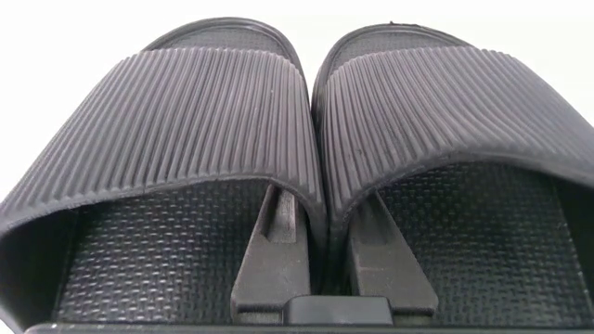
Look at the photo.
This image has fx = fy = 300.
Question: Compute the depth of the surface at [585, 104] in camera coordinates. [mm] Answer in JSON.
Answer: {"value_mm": 257}

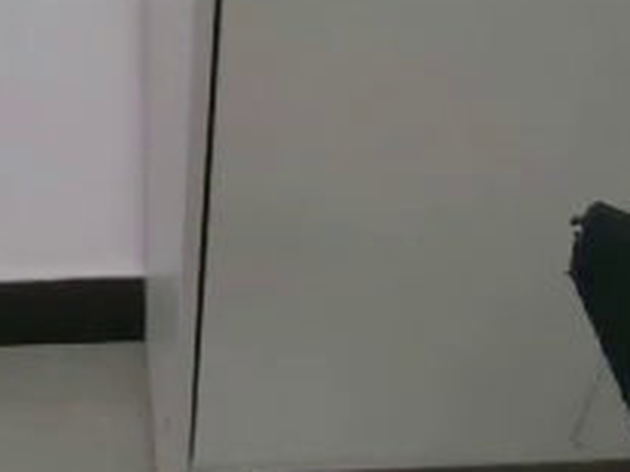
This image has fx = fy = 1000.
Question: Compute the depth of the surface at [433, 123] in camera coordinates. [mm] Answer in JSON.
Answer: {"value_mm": 430}

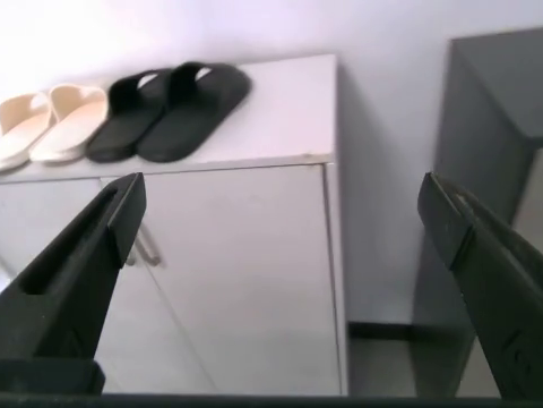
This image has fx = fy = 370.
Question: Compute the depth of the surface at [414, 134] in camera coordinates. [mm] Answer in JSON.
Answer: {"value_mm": 620}

